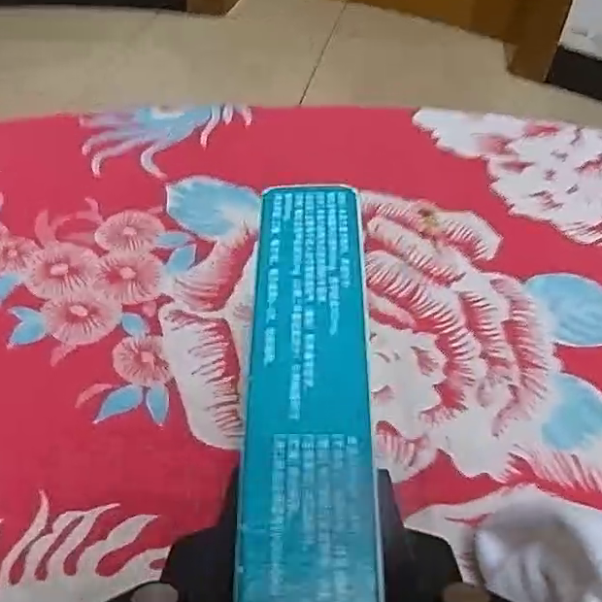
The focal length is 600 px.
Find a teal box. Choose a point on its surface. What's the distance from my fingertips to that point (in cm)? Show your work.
Where the fingertips would meet: pixel (316, 488), depth ~ 13.1 cm
Teal box: pixel (311, 551), depth ~ 8.0 cm
Ahead = object depth - fingertip depth = 8.0 - 13.1 = -5.1 cm
Right of the fingertips ~ -0.1 cm
Down from the fingertips ~ -0.4 cm
Straight-line distance = sqrt(ahead**2 + right**2 + down**2) = sqrt((-5.1)**2 + (-0.1)**2 + (-0.4)**2) = 5.1 cm
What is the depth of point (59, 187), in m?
0.198
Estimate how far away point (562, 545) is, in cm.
10.9
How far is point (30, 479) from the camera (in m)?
0.135
